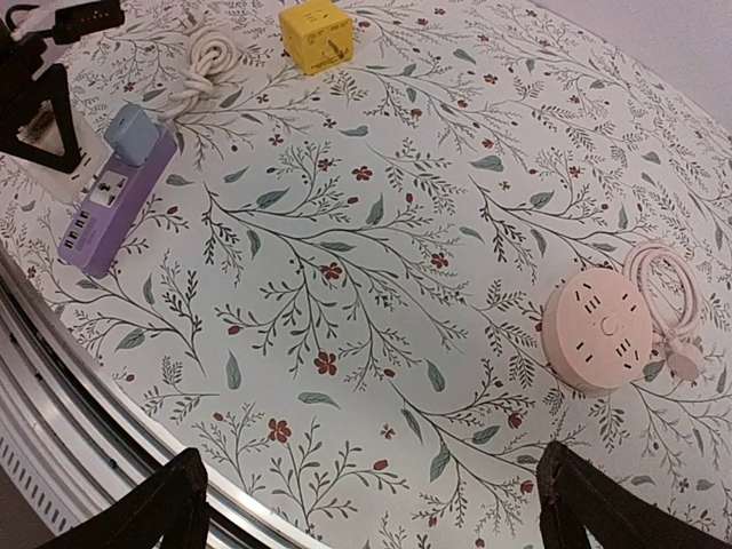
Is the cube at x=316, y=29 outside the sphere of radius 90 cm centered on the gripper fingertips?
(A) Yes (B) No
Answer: (B) No
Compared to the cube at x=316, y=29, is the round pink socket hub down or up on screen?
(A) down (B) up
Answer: (A) down
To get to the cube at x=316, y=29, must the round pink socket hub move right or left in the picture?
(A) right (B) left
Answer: (B) left
